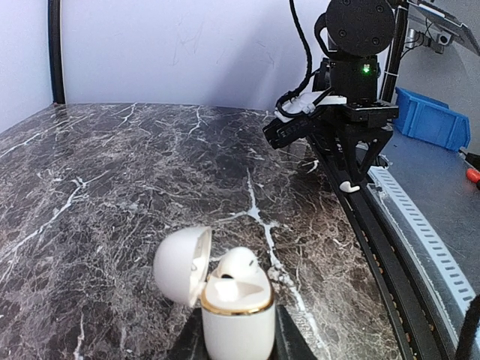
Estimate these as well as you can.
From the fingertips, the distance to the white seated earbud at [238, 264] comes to 28 mm.
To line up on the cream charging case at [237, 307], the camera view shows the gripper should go up.
